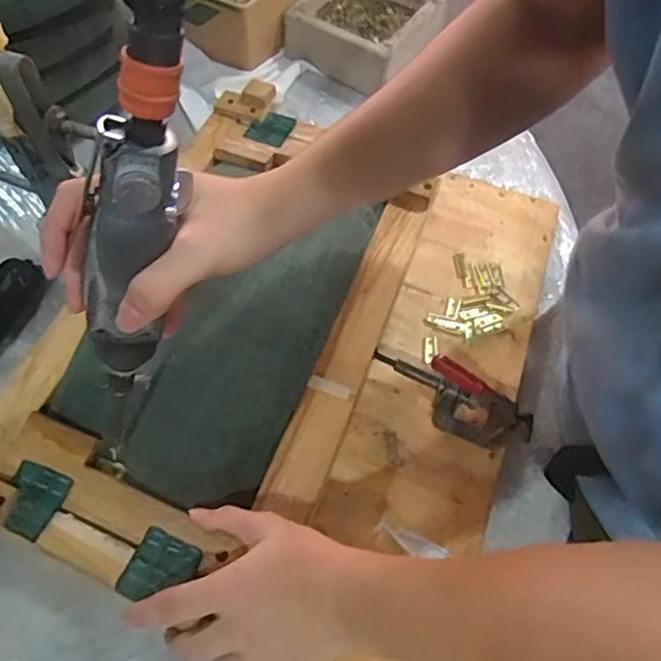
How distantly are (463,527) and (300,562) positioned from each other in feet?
0.57

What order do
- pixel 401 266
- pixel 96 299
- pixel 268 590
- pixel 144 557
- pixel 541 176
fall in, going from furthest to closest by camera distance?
1. pixel 541 176
2. pixel 401 266
3. pixel 144 557
4. pixel 268 590
5. pixel 96 299

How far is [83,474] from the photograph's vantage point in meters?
0.49

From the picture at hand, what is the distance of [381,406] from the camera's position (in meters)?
0.58

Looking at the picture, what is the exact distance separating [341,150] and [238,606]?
30.9cm

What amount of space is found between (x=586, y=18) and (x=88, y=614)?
1.888ft

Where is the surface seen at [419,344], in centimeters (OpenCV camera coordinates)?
(8.7, 1.0, 62.0)

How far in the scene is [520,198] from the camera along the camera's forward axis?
2.284 feet

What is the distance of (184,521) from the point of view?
48.3 centimetres

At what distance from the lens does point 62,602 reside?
1.697 ft

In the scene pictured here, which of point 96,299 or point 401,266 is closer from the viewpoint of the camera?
point 96,299

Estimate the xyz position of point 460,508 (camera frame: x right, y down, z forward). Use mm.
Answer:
(109, 148, 550)

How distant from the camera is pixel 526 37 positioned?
0.37m

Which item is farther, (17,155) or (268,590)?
(17,155)

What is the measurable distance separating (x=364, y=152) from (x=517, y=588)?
0.814 ft

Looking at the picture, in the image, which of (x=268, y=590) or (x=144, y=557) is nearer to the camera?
(x=268, y=590)

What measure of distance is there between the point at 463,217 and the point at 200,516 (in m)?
0.42

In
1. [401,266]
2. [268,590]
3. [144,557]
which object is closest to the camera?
[268,590]

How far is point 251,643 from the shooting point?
1.397ft

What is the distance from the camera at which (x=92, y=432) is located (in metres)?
0.51

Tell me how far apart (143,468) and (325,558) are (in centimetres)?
16.7

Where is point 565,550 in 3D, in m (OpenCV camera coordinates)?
(0.116, 0.107, 0.327)

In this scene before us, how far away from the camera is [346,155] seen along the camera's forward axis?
36.2 centimetres
